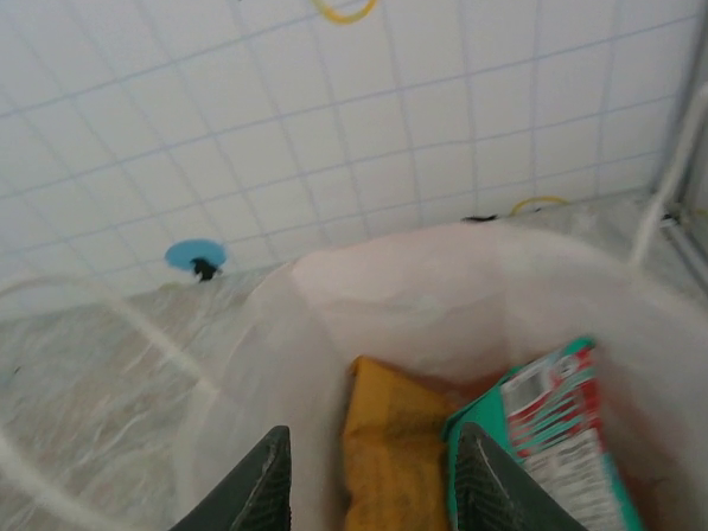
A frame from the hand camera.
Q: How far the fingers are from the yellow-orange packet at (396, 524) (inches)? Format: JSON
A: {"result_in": 7.2}
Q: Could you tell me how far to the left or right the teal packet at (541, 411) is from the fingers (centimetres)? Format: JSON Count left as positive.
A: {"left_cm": -8.3}
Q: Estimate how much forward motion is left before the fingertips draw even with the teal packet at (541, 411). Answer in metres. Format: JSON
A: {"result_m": 0.107}
